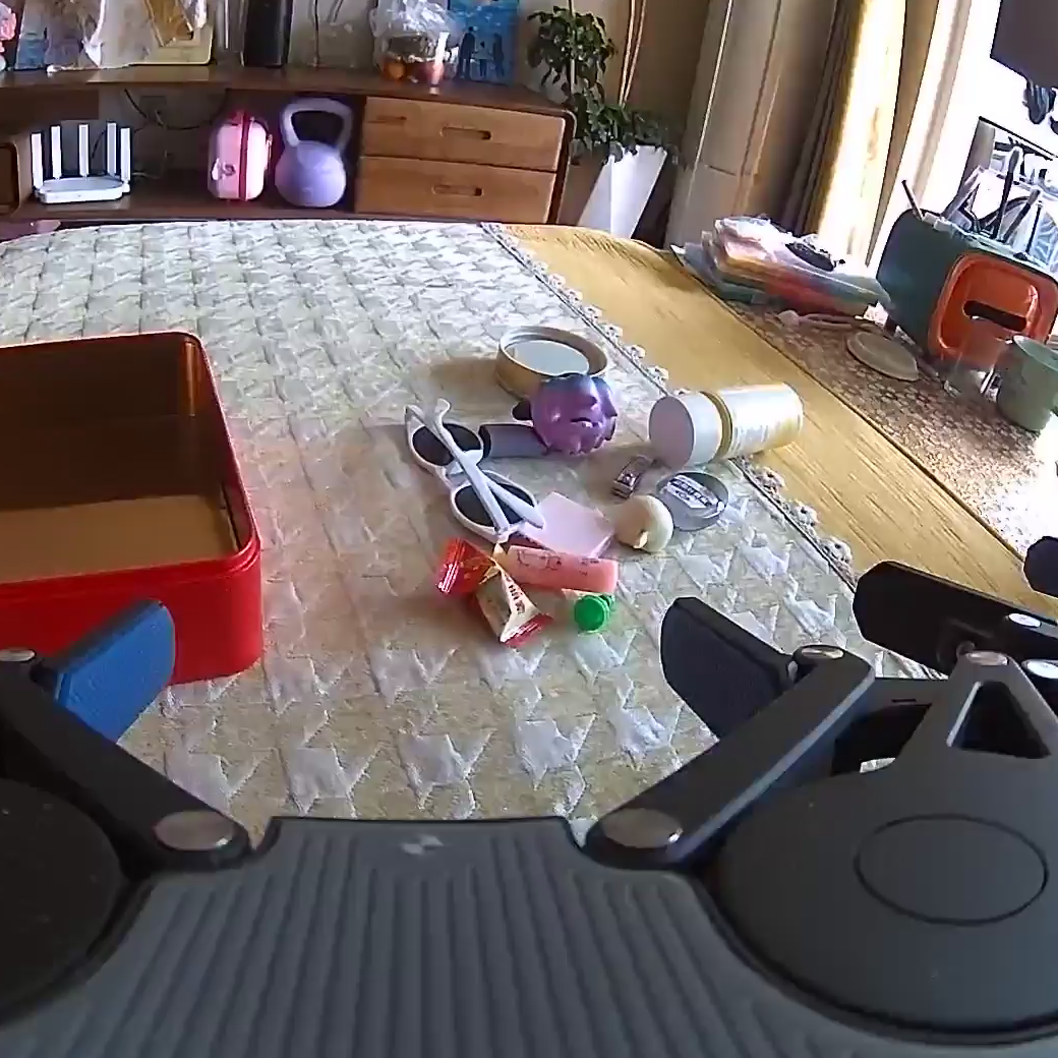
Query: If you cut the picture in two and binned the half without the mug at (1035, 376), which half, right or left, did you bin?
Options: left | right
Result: left
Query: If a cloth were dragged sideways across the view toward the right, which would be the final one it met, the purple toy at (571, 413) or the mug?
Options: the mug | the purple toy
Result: the mug
